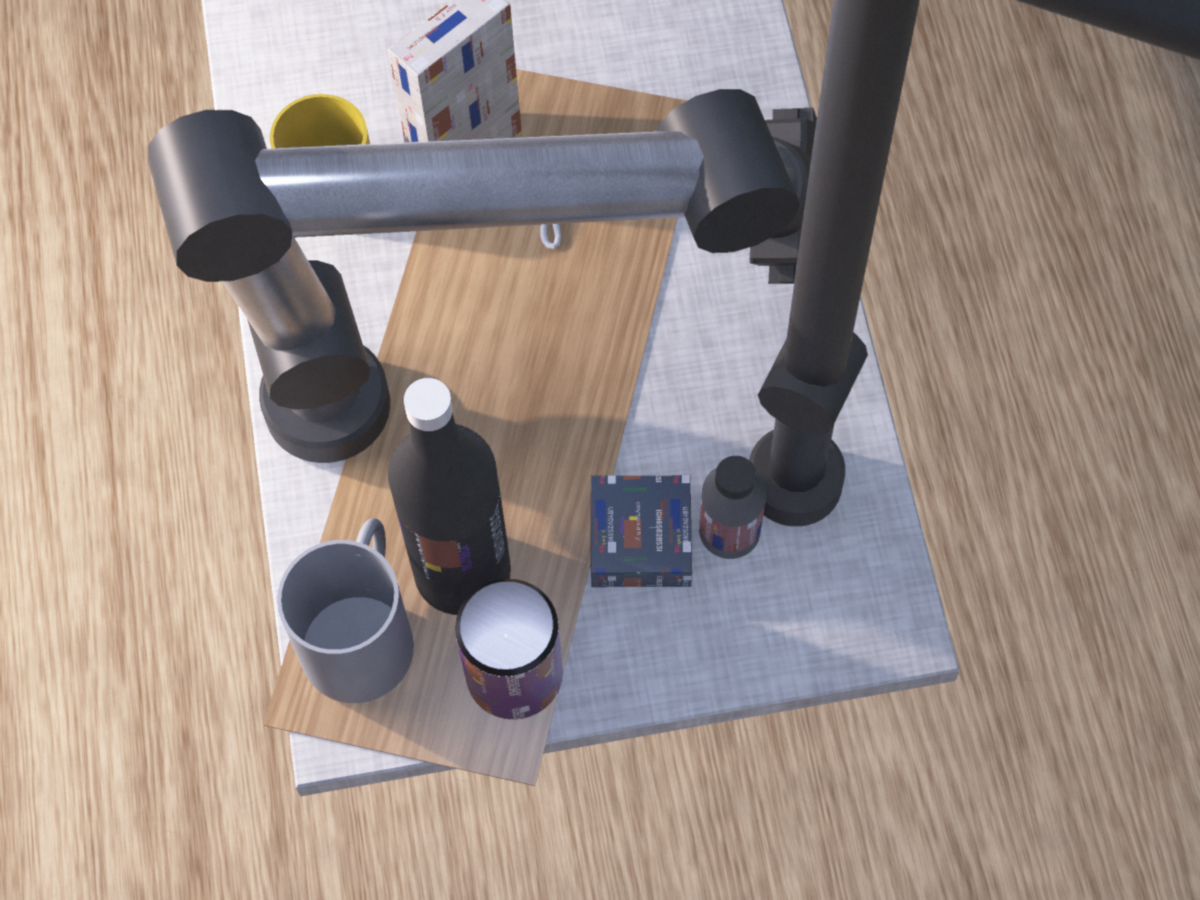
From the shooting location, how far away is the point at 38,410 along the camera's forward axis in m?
2.601

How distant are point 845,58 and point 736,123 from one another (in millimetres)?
319

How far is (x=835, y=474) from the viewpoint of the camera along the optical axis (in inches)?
63.43

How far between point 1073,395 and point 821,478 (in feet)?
3.517

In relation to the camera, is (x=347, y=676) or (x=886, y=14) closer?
(x=886, y=14)

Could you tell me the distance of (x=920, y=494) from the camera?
8.316 feet

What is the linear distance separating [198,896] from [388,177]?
4.044ft

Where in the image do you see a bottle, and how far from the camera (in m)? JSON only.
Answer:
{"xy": [447, 501], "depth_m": 1.420}

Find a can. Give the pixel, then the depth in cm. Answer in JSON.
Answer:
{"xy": [510, 648], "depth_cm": 147.3}

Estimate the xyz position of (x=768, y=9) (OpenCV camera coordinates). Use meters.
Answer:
(0.149, -0.390, 1.839)

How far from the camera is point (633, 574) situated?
1584mm

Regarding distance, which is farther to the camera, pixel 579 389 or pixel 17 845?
pixel 17 845

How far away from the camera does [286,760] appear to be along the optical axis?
2.406 m

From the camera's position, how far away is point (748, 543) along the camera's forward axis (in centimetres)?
160.1

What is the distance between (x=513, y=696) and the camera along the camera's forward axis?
1511 millimetres

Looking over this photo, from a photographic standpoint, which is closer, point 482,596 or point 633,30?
point 482,596

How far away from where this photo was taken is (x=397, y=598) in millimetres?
1487

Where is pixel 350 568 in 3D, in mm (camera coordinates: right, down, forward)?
(-186, 88, 1550)

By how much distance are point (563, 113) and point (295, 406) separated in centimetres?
39.5
